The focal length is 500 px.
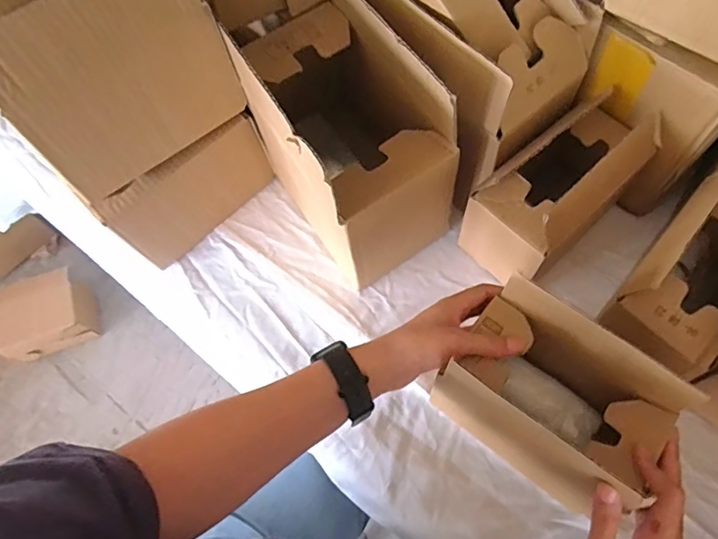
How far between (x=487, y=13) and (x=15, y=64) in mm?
373

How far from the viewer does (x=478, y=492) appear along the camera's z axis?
1.562 feet

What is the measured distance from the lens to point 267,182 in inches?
25.03

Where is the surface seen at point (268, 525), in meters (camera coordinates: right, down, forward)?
(-0.100, 0.289, 0.571)

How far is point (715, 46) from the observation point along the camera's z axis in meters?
0.391

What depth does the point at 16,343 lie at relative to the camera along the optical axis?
1.126 metres

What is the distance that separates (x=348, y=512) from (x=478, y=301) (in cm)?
33.5

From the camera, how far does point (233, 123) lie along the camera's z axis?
0.524m

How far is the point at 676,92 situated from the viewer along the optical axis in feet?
1.438

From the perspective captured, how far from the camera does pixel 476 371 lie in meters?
0.411

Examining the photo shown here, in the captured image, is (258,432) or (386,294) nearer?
(258,432)

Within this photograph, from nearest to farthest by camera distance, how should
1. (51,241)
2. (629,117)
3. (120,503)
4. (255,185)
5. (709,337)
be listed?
(120,503) → (709,337) → (629,117) → (255,185) → (51,241)

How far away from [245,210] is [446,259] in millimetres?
253

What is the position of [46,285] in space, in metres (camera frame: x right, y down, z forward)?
(-0.684, 0.036, 1.164)

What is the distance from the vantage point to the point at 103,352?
1197mm

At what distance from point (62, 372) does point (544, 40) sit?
1.197 metres

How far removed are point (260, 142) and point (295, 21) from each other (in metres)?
0.131

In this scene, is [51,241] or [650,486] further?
[51,241]

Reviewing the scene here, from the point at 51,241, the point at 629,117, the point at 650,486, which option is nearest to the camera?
the point at 650,486

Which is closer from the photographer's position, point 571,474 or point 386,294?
point 571,474

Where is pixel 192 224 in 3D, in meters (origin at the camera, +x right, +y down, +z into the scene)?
(-0.186, -0.051, 0.583)

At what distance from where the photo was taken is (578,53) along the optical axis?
465mm

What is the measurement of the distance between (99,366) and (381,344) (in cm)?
98.7
